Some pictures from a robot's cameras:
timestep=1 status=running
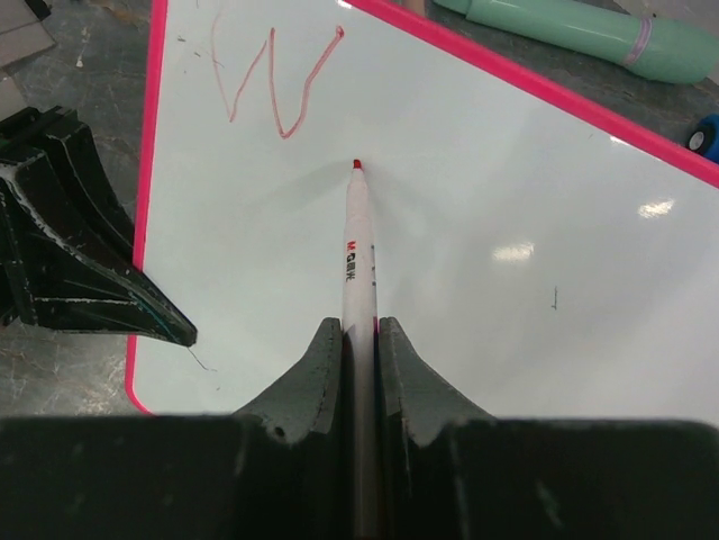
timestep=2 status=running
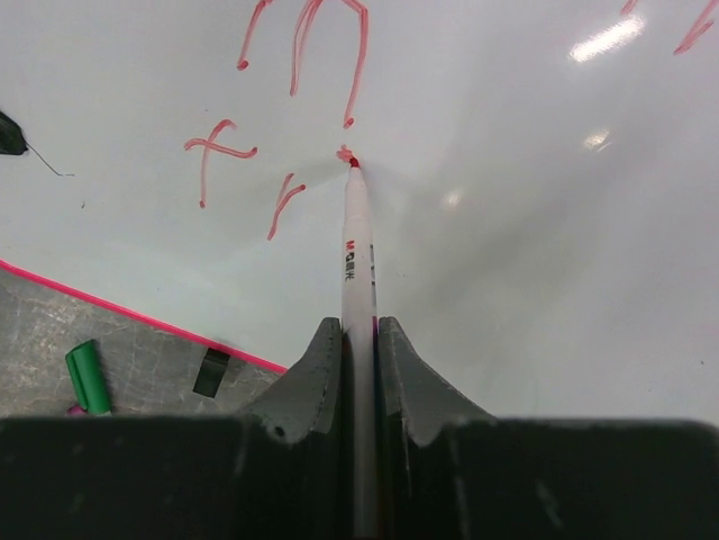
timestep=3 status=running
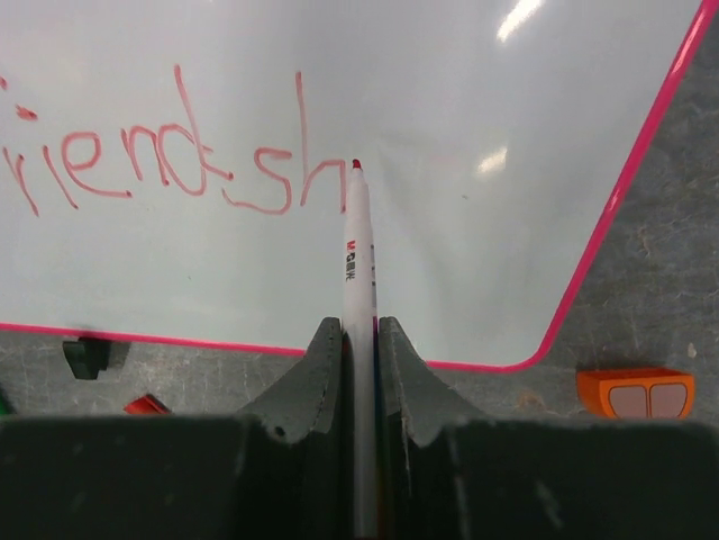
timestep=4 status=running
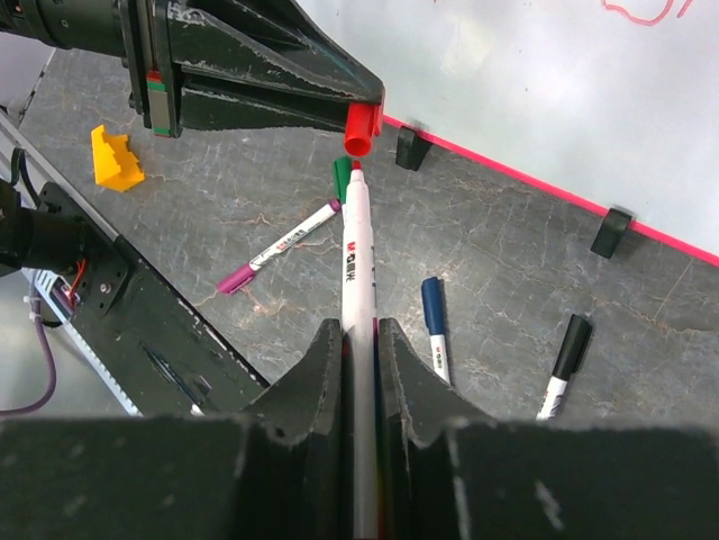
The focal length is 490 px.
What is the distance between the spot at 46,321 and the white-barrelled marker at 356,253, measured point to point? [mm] 561 millimetres
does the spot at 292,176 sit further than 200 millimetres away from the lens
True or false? true
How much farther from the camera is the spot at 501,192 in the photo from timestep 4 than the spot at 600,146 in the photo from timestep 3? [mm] 159 millimetres
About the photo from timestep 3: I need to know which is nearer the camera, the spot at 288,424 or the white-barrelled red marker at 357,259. the spot at 288,424
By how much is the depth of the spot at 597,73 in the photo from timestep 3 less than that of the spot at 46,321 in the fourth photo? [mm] 401 millimetres
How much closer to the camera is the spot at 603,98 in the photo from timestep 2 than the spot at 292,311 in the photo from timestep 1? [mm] 91 millimetres
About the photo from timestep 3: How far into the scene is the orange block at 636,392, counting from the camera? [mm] 304 millimetres
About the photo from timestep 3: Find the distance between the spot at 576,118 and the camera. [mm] 181 millimetres
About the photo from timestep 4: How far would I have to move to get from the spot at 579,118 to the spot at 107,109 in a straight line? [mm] 524 millimetres
